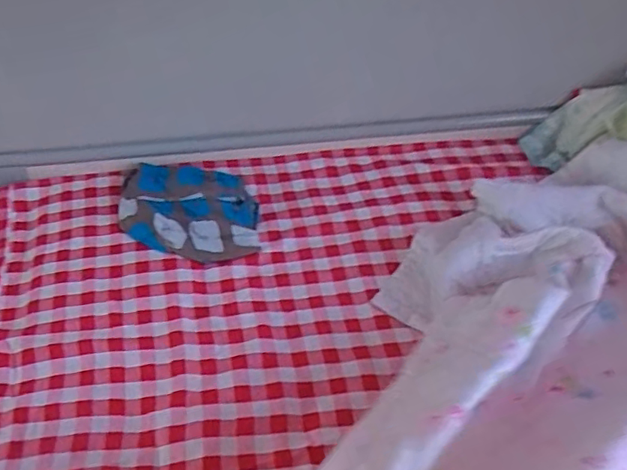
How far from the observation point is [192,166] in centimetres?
109.9

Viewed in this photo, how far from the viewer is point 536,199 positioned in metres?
1.067

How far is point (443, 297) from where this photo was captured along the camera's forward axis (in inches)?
35.71

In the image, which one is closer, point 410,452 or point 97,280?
point 410,452

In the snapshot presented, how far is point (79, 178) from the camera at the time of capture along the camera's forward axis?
107.0 centimetres

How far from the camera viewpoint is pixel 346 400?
827 mm

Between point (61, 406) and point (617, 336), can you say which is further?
point (617, 336)

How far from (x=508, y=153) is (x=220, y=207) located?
59.5 centimetres

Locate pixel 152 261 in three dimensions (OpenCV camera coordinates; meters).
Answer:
(-0.285, 0.046, 0.949)

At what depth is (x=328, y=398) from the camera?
0.825 m

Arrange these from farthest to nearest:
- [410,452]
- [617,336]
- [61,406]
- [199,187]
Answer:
1. [199,187]
2. [617,336]
3. [61,406]
4. [410,452]

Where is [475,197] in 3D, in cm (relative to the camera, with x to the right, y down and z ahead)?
(28.1, -6.4, 109.5)

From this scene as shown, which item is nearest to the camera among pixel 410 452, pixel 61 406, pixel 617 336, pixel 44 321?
pixel 410 452

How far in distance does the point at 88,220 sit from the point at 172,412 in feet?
1.442

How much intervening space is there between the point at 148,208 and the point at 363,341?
17.65 inches

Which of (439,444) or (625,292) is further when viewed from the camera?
(625,292)

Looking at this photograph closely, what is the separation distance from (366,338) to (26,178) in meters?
0.740

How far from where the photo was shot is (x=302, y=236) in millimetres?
1033

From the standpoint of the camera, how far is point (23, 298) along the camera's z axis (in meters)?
0.886

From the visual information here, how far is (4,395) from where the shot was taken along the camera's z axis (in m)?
0.776

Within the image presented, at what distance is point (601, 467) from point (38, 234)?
3.001ft

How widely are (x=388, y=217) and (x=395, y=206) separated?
31 mm

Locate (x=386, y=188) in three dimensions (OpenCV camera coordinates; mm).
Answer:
(129, -86, 1123)
